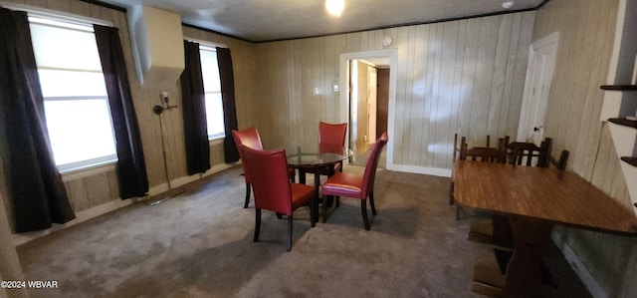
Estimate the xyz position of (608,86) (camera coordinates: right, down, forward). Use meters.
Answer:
(1.71, -0.37, 1.55)

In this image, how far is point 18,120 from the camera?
2295mm

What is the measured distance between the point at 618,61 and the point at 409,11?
7.16ft

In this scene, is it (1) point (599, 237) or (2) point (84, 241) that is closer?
(1) point (599, 237)

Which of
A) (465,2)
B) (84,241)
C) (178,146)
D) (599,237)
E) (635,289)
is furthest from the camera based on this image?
(178,146)

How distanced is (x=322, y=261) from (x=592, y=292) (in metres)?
1.77

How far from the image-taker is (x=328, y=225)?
2.64m

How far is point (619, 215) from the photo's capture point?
1.34m

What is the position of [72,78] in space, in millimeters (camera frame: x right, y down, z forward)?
(-2528, -725, 2713)

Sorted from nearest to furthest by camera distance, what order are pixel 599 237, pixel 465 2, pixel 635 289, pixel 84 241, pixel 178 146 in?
pixel 635 289, pixel 599 237, pixel 84 241, pixel 465 2, pixel 178 146

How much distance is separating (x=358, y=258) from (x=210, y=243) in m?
1.32

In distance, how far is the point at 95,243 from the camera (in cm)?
241

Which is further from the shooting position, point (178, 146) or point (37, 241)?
point (178, 146)

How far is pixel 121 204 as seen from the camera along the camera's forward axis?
10.5 ft

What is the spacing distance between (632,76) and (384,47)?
2908mm

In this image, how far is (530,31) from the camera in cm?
324

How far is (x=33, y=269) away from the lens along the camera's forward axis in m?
2.04

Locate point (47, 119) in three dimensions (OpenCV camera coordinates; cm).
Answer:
(-261, -29, 254)

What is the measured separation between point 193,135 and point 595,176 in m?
4.34

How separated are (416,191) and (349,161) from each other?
5.34ft

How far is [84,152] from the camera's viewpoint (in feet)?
9.41

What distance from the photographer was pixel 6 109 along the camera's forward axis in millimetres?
2260

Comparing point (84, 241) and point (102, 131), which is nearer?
point (84, 241)
